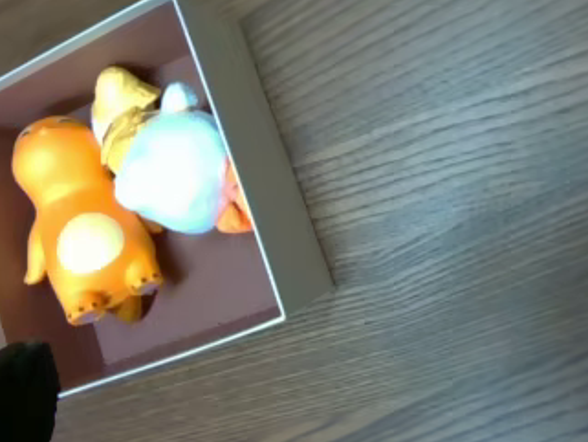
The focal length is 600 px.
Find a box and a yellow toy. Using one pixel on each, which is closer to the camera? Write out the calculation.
Box: pixel (244, 279), depth: about 40.7 cm
Yellow toy: pixel (88, 252), depth: about 36.9 cm
Comparison: 36.9 < 40.7
Closer to the camera: yellow toy
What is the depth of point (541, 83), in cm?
35.9
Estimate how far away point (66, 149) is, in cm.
39.1
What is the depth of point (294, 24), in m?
0.406
